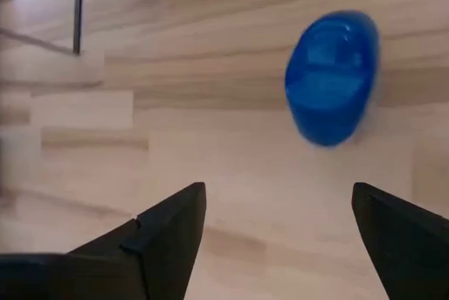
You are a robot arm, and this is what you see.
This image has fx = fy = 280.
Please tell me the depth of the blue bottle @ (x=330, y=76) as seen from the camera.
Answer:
12.7 centimetres
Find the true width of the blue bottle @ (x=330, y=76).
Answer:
4.2 centimetres
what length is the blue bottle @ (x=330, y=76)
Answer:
6.5 centimetres
